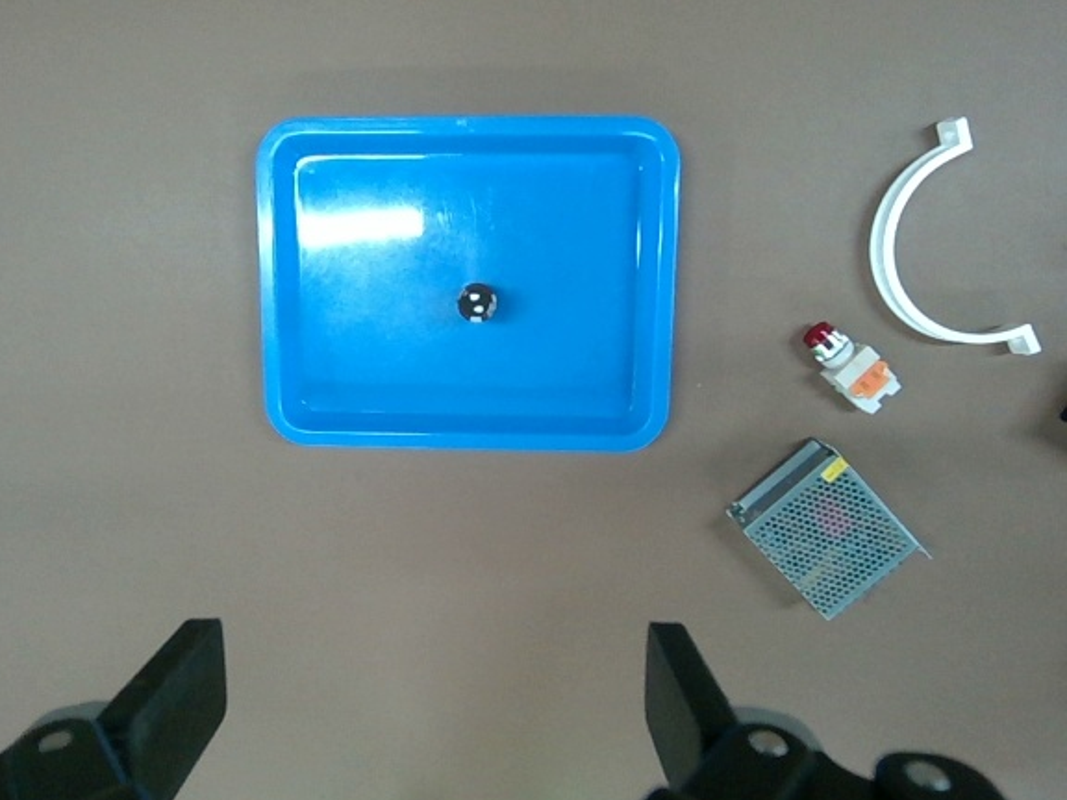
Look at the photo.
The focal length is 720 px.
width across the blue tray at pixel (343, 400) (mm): 335
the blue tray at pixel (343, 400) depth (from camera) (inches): 24.5
